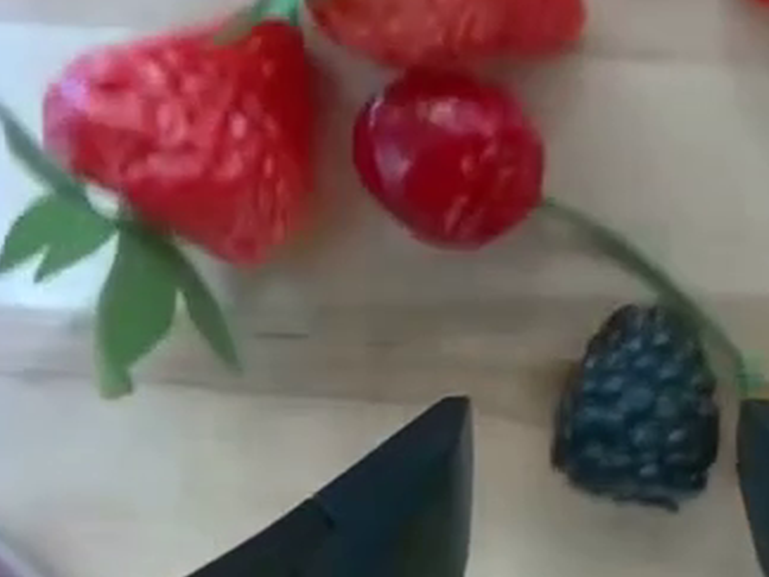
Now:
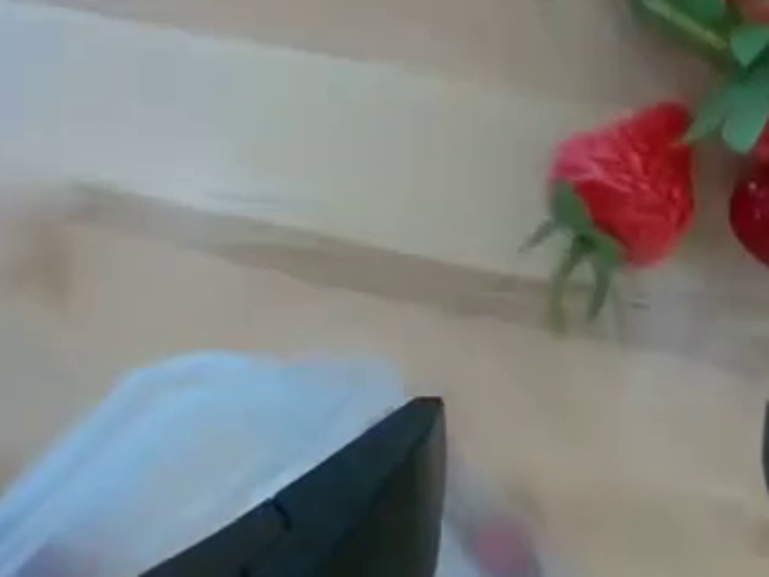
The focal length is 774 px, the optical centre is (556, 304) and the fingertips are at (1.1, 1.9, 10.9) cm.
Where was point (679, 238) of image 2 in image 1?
[289, 213]
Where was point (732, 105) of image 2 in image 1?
out of view
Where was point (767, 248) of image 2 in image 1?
[418, 210]
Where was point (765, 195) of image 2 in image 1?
[394, 122]
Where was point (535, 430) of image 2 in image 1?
[160, 544]
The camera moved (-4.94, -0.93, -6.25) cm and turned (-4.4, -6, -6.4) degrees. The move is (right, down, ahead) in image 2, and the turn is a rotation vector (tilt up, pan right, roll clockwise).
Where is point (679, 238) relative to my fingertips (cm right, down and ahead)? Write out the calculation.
In image 1: (289, 213)
Lens distortion: small
Without the rotation = (289, 213) rotated by (4.4, 6, 6.4) degrees = (389, 131)
Parallax in x = 389 - 679 = -290 px
Pixels from centre = 389 - 556 = -167 px
Depth = (focal length * move right - pixels from centre * move ahead) / parallax = (774 * (-4.94) - (-167) * (-6.25)) / (-290) = (-3823.56 - 1043.75) / (-290) = -4867.31 / (-290) = 16.8 cm
Right of the camera = (x - centre x) * depth / focal length = (679 - 556) * 16.8 / 774 = 2.7 cm
Down from the camera = (y - centre y) * depth / focal length = (238 - 304) * 16.8 / 774 = -1.4 cm
Offset = (right, down, depth) - fingertips = (2.7, -1.4, 16.8) - (1.1, 1.9, 10.9) = (1.6, -3.3, 5.9) cm
Is that point where the fingertips would close? no
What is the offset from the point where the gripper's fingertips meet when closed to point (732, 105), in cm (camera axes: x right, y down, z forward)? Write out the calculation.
In image 1: out of view, so can't triangulate
Depth by eye ~ 14.7 cm
Right of the camera = (x - centre x) * depth / focal length = (732 - 556) * 14.7 / 774 = 3.3 cm
Down from the camera = (y - centre y) * depth / focal length = (105 - 304) * 14.7 / 774 = -3.8 cm
Offset = (right, down, depth) - fingertips = (3.3, -3.8, 14.7) - (1.1, 1.9, 10.9) = (2.2, -5.7, 3.8) cm
Is that point where the fingertips would close? no
